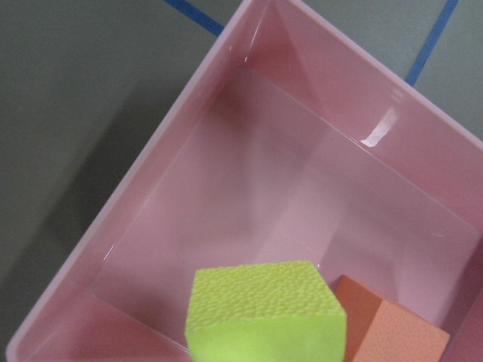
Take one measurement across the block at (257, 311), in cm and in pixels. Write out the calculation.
Actual size ≈ 5.3 cm
Opposite edges: (189, 311), (343, 311)
Size in pixels = 343 − 189 = 154 px
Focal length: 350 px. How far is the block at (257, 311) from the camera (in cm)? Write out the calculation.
Depth = focal length × actual size ÷ size in pixels = 350 × 5.3 ÷ 154 = 12.0 cm
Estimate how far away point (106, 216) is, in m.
0.186
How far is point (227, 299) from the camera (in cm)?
13.1
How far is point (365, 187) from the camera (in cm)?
31.0
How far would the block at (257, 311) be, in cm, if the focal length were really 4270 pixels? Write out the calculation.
Depth = focal length × actual size ÷ size in pixels = 4270 × 5.3 ÷ 154 = 147.0 cm
